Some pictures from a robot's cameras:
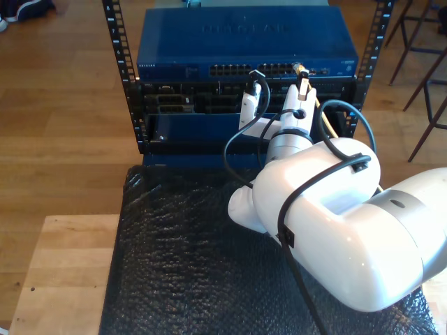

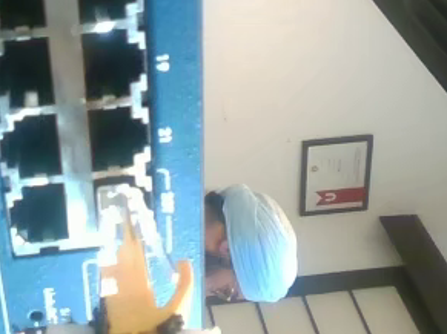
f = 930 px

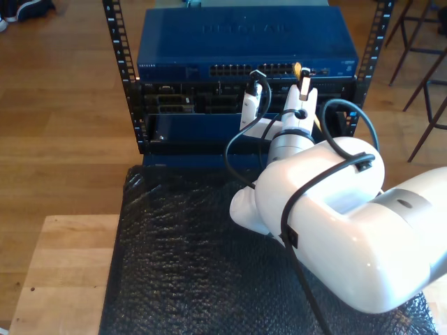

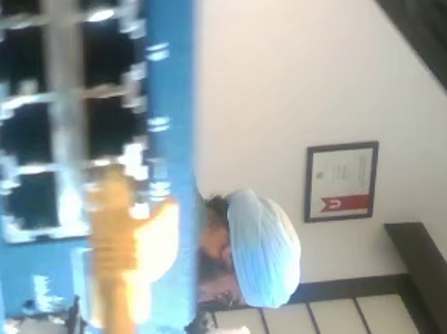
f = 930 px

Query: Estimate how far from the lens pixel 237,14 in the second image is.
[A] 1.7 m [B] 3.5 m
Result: [B]
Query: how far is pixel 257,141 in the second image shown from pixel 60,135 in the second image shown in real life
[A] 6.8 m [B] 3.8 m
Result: [B]
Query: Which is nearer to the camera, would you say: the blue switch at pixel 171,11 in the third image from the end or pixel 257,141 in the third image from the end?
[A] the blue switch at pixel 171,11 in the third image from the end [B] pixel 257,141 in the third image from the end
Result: [A]
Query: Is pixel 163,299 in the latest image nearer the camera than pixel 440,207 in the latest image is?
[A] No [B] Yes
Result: [B]
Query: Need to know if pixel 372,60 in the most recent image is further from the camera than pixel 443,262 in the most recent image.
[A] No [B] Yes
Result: [A]
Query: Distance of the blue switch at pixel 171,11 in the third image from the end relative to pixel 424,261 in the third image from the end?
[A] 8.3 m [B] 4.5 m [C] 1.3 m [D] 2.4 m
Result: [B]
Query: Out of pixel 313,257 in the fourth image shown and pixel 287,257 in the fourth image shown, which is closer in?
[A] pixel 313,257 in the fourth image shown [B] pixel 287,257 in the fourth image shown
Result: [B]
